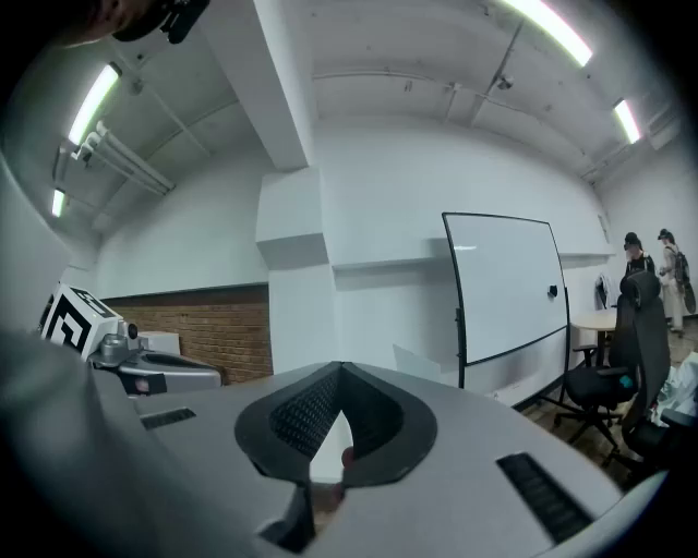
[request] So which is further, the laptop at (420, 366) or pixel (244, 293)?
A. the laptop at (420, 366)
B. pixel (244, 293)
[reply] B
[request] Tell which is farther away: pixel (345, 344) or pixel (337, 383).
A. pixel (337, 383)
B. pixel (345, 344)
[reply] B
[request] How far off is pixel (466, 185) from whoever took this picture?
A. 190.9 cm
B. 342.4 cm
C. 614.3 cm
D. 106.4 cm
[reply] D
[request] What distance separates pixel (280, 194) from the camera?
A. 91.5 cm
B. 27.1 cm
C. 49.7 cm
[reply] A
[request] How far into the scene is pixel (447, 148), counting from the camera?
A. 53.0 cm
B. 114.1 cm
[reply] B
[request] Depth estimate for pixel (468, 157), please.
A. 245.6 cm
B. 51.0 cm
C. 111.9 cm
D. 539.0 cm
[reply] C
